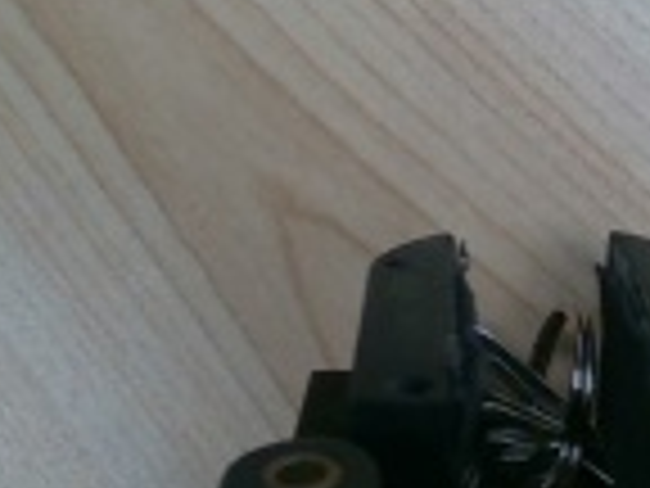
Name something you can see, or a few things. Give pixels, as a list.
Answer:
- split ring (584,386)

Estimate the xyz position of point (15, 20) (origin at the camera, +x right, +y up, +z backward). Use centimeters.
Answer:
(-4.1, 3.0, -13.9)

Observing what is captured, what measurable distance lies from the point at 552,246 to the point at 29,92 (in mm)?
73

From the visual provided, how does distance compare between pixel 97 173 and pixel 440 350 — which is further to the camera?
pixel 97 173

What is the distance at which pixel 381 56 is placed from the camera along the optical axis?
12.3cm

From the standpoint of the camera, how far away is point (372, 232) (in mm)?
121

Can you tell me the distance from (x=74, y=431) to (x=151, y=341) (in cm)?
1.6

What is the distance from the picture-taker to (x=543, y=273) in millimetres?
114

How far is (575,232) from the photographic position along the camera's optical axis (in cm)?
11.4

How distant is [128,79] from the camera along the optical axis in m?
0.13

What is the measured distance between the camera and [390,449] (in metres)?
0.07

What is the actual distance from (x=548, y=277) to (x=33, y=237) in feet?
0.22

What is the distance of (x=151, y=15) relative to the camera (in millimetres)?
133

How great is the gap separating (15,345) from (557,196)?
0.07 meters

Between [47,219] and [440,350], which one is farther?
[47,219]

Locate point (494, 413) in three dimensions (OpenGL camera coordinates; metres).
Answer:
(0.016, -0.016, -0.093)

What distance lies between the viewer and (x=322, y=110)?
0.12 metres
